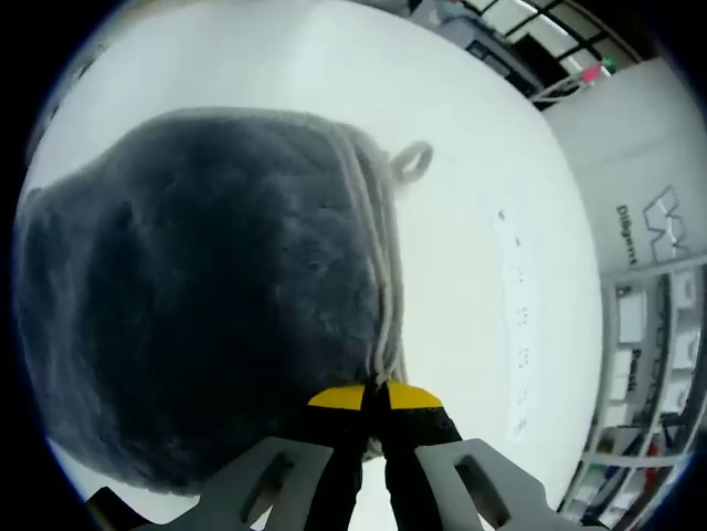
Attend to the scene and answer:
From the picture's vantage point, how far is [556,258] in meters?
0.269

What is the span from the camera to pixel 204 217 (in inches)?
3.86

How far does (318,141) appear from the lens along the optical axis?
4.82 inches

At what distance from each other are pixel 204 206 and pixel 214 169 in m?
0.023

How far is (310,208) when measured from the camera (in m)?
0.116

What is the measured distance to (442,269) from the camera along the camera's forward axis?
160mm

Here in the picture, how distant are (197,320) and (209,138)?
0.349ft

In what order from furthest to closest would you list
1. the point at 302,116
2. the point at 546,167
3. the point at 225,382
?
the point at 546,167, the point at 302,116, the point at 225,382

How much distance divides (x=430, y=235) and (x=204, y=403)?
0.574 feet

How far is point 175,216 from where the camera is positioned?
92 mm

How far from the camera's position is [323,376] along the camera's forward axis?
10.6 cm

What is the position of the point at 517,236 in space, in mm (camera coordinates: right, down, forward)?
(162, -44, 217)

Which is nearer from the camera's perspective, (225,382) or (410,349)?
(225,382)

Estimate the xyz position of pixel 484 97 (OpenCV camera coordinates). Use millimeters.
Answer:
(198, -305, 278)

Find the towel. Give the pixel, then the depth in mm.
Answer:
[200, 299], 94 mm

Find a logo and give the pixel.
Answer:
(652,211)

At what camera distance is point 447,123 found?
0.201 metres

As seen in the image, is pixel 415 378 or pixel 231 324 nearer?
pixel 231 324

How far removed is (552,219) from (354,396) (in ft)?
1.291
